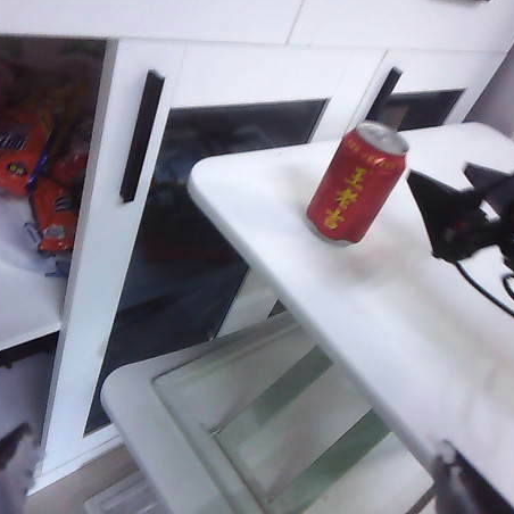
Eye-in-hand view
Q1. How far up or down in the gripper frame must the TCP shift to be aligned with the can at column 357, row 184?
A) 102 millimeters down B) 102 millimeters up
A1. A

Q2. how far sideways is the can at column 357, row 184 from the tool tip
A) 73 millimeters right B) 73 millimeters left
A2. A

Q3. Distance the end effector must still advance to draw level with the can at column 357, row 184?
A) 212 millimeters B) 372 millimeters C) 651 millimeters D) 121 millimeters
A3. B

